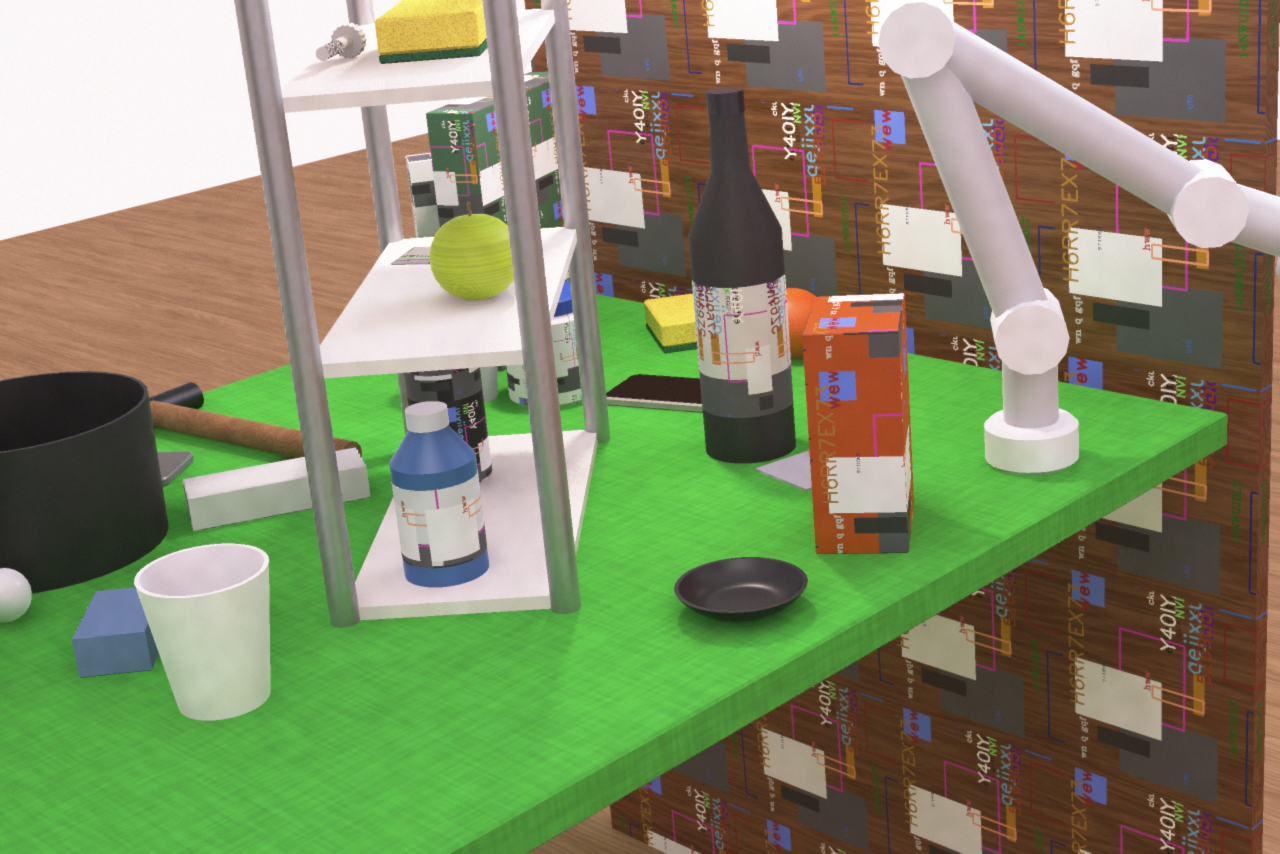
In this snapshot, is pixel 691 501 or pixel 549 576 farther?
pixel 691 501

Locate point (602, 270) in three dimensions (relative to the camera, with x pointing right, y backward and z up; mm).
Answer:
(-42, -2170, 175)

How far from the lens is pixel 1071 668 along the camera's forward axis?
185.6cm

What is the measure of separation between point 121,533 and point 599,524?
368 mm

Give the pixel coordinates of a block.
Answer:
(266, 490)

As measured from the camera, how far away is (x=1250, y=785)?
1747 mm

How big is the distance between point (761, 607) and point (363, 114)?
0.557 m

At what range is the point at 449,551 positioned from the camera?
1.378m

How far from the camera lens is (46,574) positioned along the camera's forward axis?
1.466 m

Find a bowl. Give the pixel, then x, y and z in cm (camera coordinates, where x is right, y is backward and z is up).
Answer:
(741, 588), at (7.1, -135.3, -11.3)

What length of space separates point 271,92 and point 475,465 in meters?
0.305

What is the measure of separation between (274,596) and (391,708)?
0.223 m

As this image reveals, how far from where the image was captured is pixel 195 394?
1849 mm

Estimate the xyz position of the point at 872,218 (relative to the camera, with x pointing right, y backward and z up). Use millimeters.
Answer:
(224, -1867, 201)

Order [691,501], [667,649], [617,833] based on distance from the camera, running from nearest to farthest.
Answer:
[667,649] → [691,501] → [617,833]

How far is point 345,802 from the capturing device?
1.129 m

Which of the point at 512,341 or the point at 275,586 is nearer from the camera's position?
the point at 512,341

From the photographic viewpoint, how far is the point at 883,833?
83.22 inches

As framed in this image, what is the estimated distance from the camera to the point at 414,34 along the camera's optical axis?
1.339 meters
